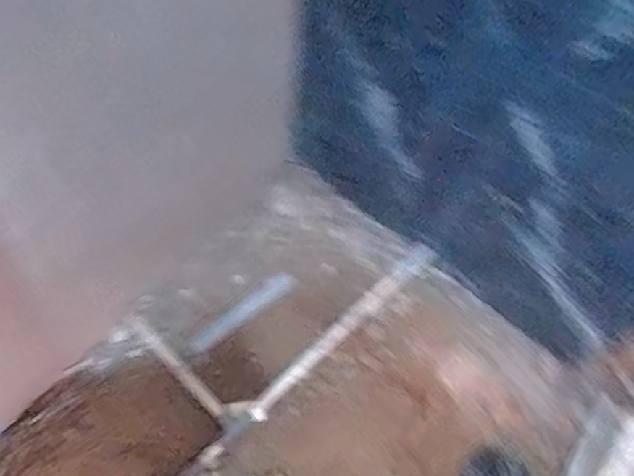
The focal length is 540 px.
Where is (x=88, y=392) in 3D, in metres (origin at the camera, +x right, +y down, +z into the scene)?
(-0.569, 0.383, 1.341)

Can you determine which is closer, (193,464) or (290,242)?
(193,464)

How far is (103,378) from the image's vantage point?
4.454 feet

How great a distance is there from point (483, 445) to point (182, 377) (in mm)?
788

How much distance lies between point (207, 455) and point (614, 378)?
1.009m

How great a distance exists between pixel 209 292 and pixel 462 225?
0.689 m

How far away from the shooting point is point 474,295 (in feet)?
4.690

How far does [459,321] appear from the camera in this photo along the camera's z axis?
144.3 centimetres

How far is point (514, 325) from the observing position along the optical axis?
1.401 m

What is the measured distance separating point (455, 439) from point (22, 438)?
105.7cm

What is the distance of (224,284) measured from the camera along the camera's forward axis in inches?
57.41

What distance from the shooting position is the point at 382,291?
1.470m

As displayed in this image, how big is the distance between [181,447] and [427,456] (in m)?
0.616

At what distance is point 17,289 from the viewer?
3.215 feet

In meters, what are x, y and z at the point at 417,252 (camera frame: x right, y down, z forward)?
(0.270, 0.038, 1.446)

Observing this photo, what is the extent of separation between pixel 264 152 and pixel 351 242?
355 millimetres

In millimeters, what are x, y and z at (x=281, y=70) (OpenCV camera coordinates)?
(-77, -363, 1169)

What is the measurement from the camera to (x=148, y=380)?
1367mm

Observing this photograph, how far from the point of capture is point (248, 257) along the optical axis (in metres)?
1.469

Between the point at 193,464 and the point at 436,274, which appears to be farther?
the point at 436,274

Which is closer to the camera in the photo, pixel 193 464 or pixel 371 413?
pixel 193 464
